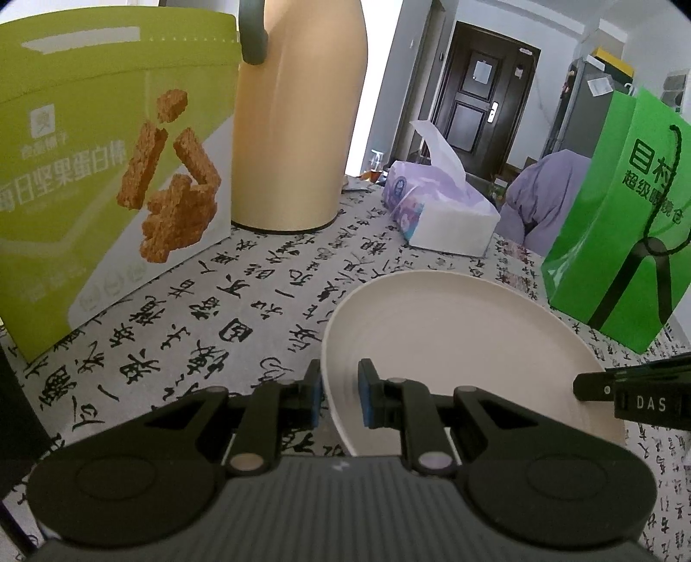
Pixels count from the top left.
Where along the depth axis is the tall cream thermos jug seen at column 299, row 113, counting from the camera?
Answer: 9.9 inches.
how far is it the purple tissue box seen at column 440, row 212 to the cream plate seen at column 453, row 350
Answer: 6.6 inches.
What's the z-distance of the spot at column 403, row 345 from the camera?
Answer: 8.3 inches.
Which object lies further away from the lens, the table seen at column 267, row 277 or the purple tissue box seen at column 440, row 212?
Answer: The purple tissue box.
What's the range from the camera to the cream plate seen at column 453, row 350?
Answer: 8.7 inches.
